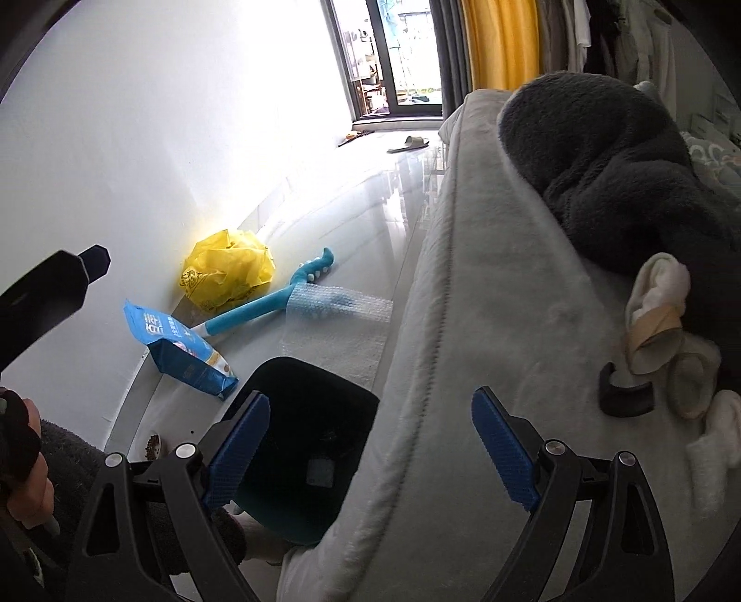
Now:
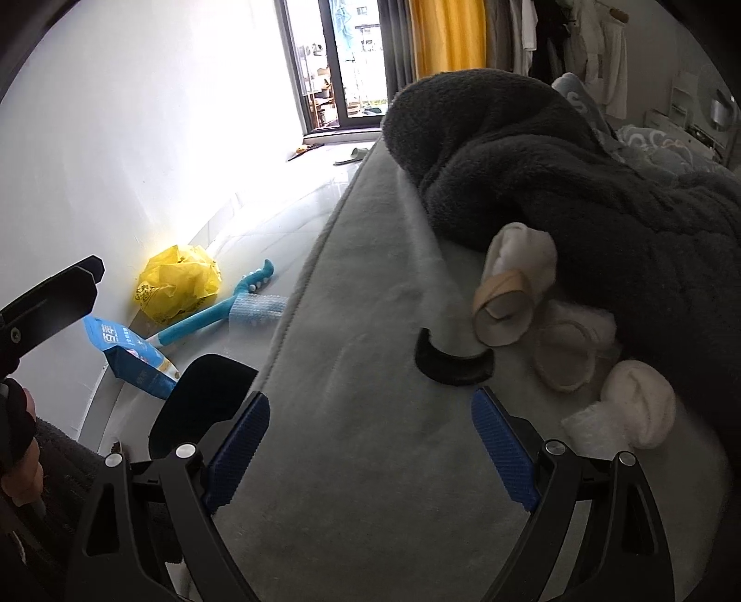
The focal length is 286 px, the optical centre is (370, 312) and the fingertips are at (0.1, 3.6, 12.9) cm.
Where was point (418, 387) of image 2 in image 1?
[595, 422]
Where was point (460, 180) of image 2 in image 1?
[614, 198]
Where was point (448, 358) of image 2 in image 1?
[618, 390]
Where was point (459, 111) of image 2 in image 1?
[597, 120]
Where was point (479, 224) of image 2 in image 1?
[622, 244]
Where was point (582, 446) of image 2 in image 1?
[700, 469]
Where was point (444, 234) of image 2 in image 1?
[581, 248]
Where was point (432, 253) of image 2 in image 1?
[579, 270]
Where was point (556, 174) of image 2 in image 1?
[698, 211]
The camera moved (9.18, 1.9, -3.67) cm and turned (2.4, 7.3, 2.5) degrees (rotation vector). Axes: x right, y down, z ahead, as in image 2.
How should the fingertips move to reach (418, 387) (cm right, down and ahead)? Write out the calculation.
In image 1: (595, 422)
Lens distortion: too large to triangulate
Depth by eye ~ 17.2 cm
Right of the camera ~ 3.1 cm
Down from the camera ~ 4.7 cm
Offset = (right, down, depth) - fingertips = (3.1, 4.7, 17.2) - (0.1, 3.6, 12.9) = (3.0, 1.1, 4.3) cm
Between the fingers? no
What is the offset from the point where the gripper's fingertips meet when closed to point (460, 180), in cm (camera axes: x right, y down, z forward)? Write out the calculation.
In image 1: (614, 198)
Lens distortion: too large to triangulate
Depth by eye ~ 21.1 cm
Right of the camera ~ 7.5 cm
Down from the camera ~ -10.9 cm
Offset = (right, down, depth) - fingertips = (7.5, -10.9, 21.1) - (0.1, 3.6, 12.9) = (7.4, -14.5, 8.2) cm
Between the fingers? no
